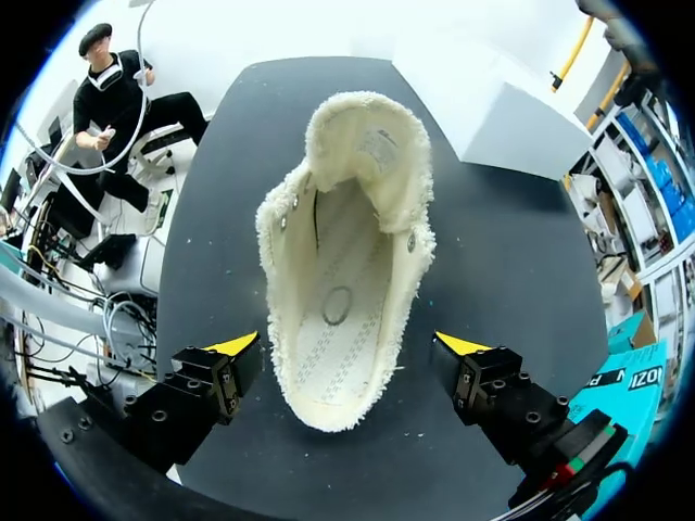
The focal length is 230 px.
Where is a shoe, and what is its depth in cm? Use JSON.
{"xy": [342, 270], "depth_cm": 19.2}
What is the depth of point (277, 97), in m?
0.304
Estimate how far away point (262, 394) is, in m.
0.154
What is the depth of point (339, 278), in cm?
18.9
